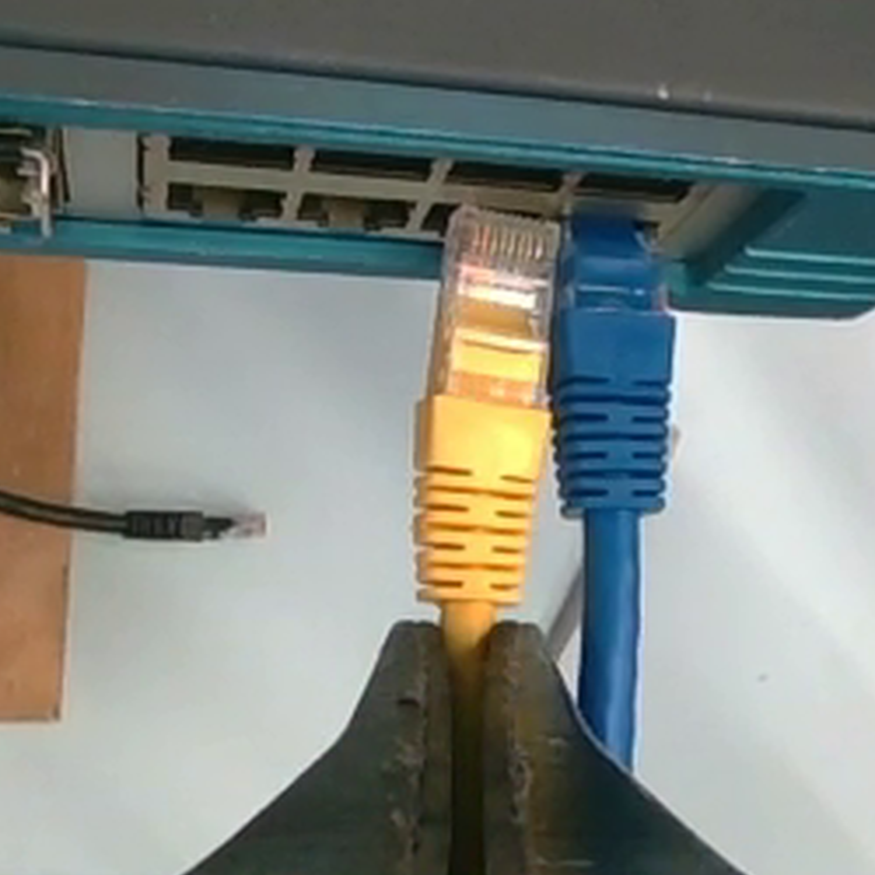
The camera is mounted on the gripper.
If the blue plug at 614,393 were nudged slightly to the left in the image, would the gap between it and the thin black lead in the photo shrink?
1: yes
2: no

1

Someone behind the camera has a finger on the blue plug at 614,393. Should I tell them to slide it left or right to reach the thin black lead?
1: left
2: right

1

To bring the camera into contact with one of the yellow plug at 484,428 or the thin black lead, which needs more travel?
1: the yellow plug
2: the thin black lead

2

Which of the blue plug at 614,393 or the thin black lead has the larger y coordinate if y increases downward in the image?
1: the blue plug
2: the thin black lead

2

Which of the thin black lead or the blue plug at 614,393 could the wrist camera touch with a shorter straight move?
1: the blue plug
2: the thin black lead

1

